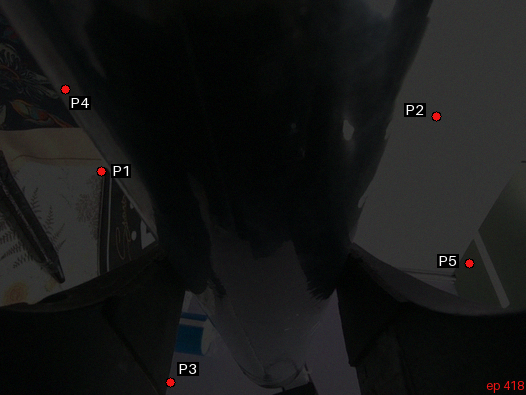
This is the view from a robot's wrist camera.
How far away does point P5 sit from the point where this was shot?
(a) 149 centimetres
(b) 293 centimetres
(b)

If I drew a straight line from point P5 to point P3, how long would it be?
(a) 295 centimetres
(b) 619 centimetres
(a)

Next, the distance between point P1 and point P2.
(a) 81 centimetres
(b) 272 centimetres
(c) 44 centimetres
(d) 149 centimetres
(a)

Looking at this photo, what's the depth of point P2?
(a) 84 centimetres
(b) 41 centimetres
(a)

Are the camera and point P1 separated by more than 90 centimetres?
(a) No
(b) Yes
(a)

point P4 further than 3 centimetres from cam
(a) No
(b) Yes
(b)

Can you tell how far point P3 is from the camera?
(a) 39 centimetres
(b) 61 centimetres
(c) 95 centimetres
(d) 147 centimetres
(c)

